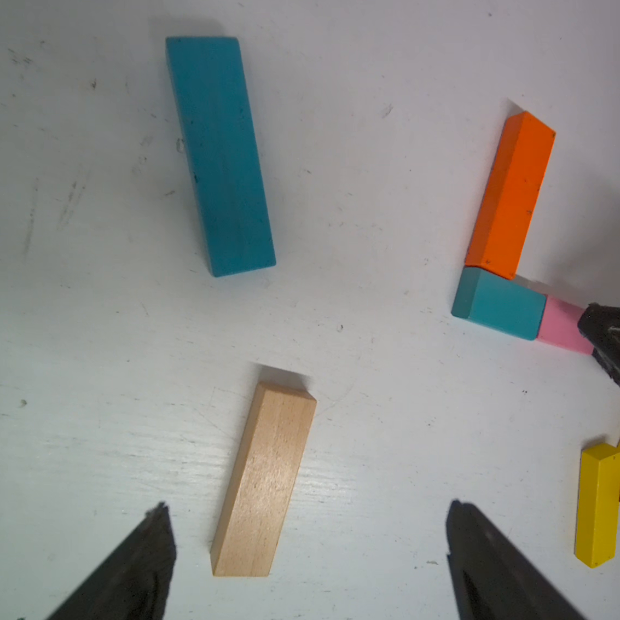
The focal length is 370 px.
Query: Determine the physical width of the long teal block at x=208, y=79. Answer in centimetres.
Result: It's about 2.9 cm across.
